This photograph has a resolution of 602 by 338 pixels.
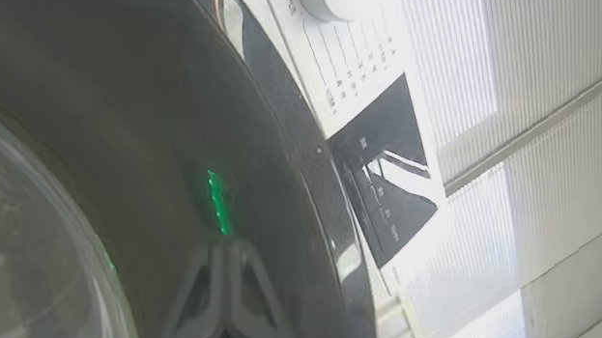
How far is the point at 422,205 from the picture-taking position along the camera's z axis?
1.334 feet

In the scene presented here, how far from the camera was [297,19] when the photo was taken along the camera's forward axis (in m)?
0.27

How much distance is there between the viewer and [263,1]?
253mm

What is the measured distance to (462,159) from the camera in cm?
138.8

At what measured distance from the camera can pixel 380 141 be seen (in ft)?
1.12

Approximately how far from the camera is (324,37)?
28.0cm

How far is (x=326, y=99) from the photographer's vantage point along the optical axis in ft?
0.98

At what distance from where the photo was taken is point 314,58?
281 mm

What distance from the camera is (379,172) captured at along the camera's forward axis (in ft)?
1.17
